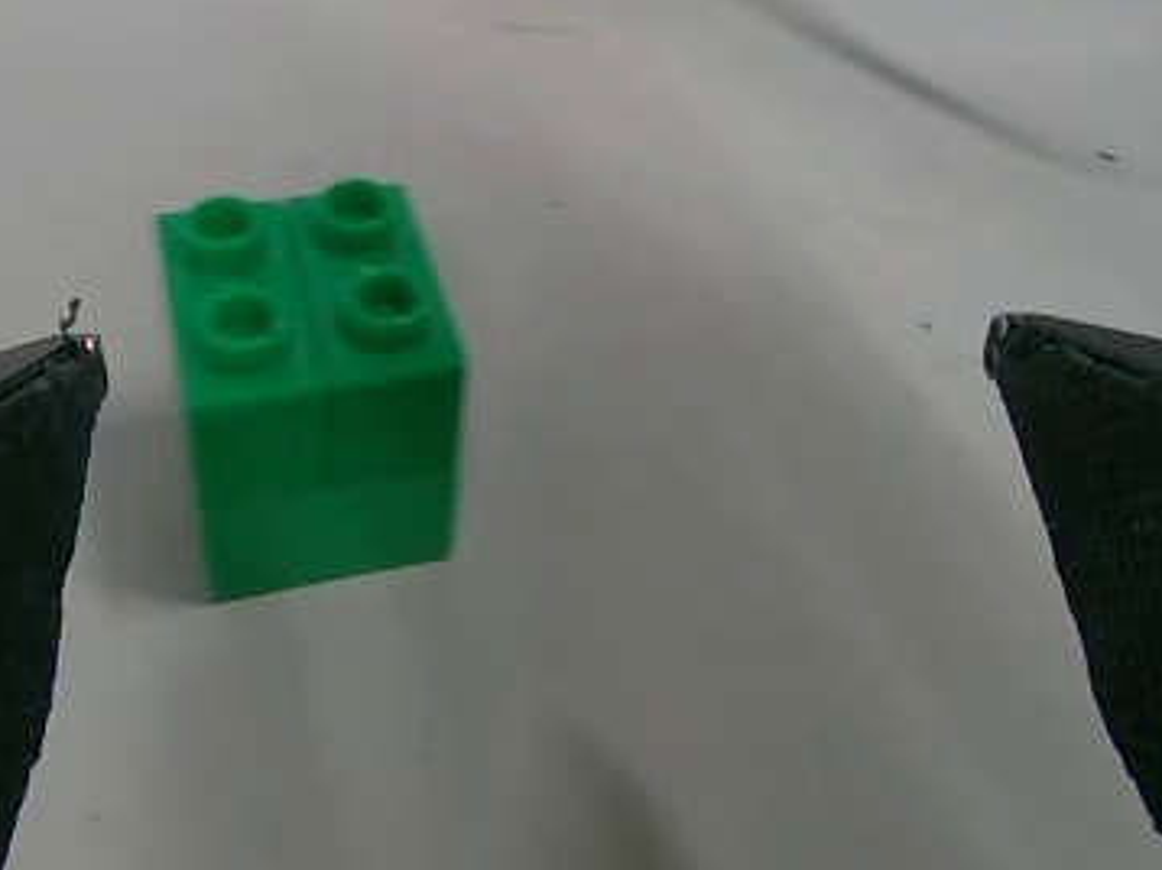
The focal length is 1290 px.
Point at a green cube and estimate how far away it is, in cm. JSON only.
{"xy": [309, 384], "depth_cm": 13.5}
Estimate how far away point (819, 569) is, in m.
0.161
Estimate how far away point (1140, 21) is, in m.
0.265
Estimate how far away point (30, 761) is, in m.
0.083
